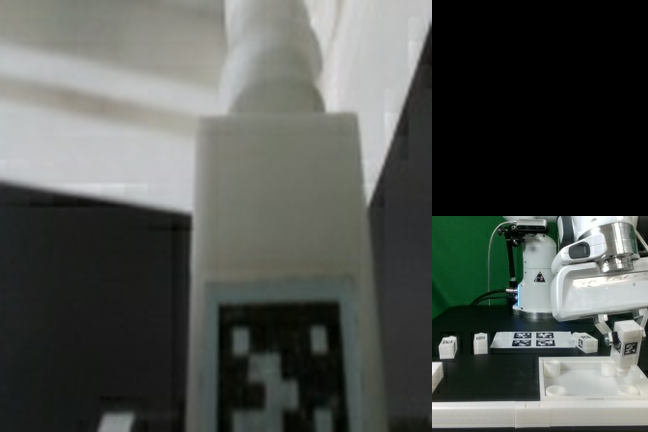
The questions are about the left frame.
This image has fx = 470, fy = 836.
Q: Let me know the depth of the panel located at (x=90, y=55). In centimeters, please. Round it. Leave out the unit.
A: 15
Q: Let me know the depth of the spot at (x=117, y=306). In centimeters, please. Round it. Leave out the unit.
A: 23
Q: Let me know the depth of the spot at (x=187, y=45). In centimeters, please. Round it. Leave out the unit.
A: 16
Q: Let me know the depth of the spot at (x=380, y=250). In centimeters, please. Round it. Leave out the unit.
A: 22
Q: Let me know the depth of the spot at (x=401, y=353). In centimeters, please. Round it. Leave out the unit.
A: 26
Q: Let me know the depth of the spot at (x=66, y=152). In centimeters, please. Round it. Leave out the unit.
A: 16
